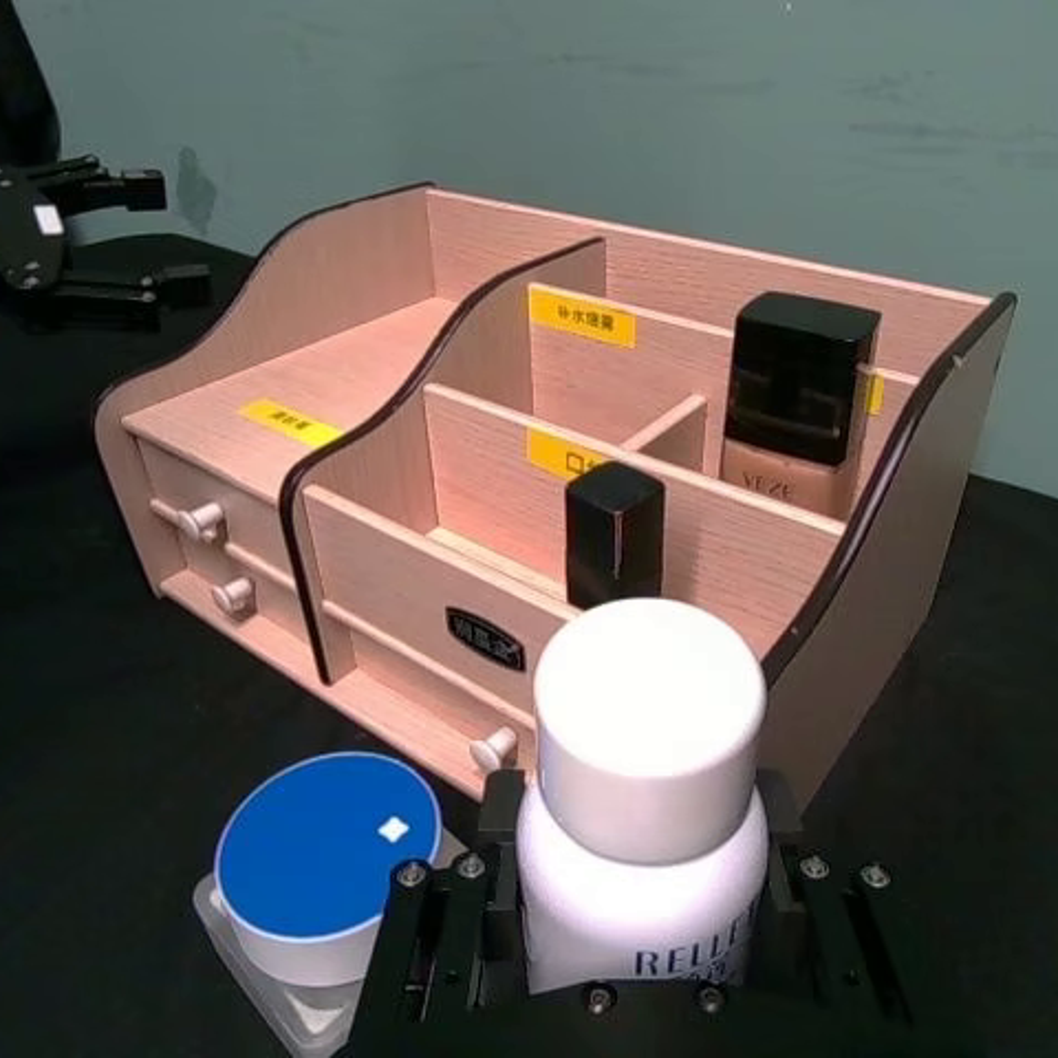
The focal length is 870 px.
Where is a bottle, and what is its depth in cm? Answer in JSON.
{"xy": [801, 347], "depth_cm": 24.2}
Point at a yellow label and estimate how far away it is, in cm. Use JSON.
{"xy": [585, 318], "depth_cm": 32.6}
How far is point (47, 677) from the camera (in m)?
0.332
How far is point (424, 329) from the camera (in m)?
0.410
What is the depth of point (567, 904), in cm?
12.8
